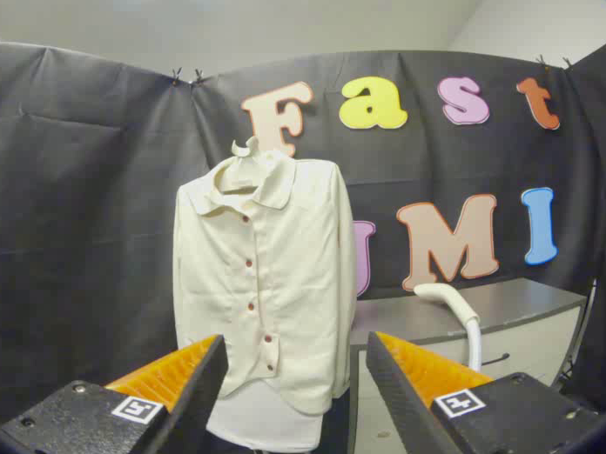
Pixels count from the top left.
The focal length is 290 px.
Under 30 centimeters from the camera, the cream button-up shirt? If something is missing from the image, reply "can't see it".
no
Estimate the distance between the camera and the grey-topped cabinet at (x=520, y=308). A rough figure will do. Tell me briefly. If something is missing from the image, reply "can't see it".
Somewhere near 44 centimeters.
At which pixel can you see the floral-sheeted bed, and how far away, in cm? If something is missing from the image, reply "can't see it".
can't see it
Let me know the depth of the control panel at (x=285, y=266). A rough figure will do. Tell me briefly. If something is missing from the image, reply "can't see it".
can't see it
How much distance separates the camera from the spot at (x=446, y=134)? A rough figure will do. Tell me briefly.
Approximately 85 centimeters.
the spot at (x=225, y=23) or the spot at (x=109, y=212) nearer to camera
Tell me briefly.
That would be the spot at (x=109, y=212).
